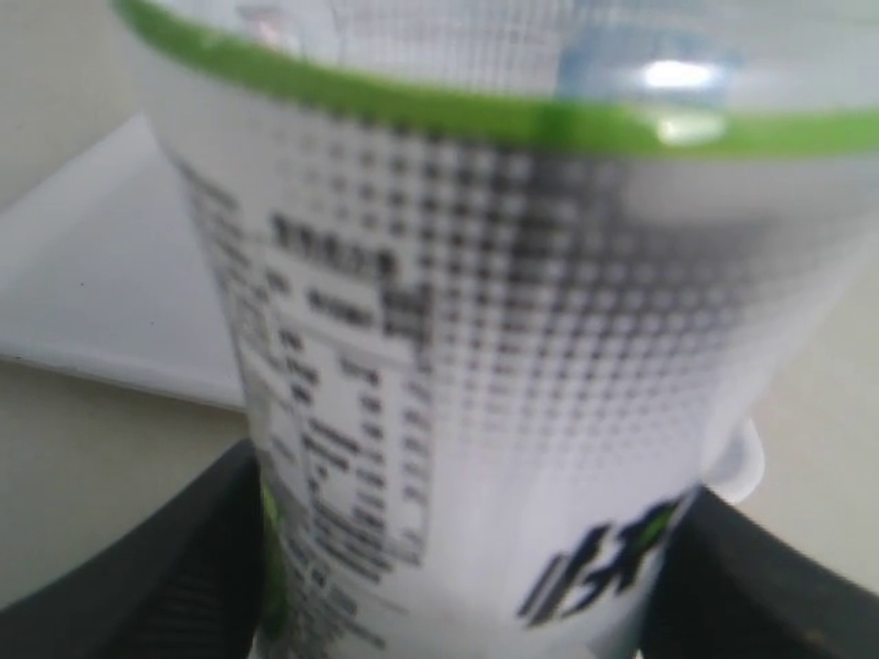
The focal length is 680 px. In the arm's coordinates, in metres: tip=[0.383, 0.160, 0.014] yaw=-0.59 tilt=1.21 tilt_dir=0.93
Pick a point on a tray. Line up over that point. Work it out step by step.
Tray: at (96, 273)
Going straight down, the gripper lands at: (397, 643)
Error right in the picture ≈ -0.113 m
Error up in the picture ≈ 0.120 m
Picture right, in the arm's axes = (cos(yaw), sin(yaw)) = (cos(-0.59), sin(-0.59)) = (0.831, -0.556)
Picture up, in the arm's axes = (-sin(yaw), cos(yaw)) = (0.556, 0.831)
Move = error right × picture right + error up × picture up = -0.113 × (0.831, -0.556) + 0.120 × (0.556, 0.831) = (-0.027, 0.163) m
Goal = tip + move = (0.383, 0.160) + (-0.027, 0.163) = (0.356, 0.323) m
Distance to move = √((-0.027)² + 0.163²) = 0.165 m
Already lined up (within 0.02 m)? 0.165 ≥ 0.02, so no
